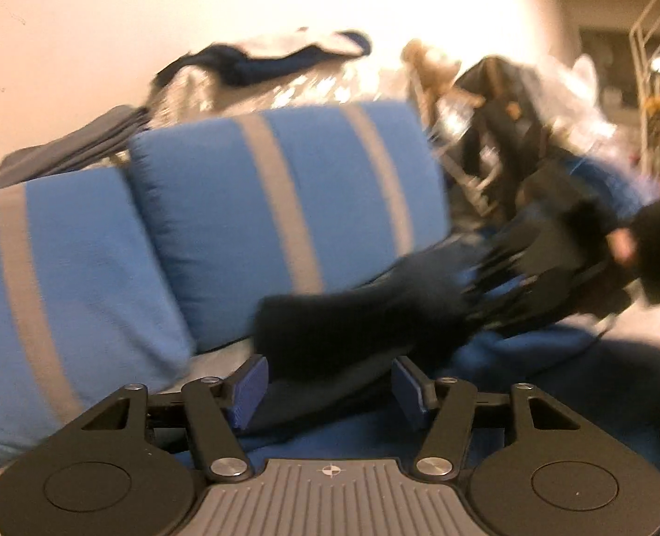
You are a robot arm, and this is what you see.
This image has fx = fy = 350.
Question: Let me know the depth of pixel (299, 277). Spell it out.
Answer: Fifty-one centimetres.

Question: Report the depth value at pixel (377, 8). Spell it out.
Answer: Eighty-six centimetres.

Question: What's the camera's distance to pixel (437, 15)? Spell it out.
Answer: Ninety-six centimetres.

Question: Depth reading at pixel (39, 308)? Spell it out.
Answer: Twenty-nine centimetres.

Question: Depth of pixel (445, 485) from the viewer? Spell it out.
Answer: Five centimetres.

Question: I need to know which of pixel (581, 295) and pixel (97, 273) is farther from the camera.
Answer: Pixel (97, 273).

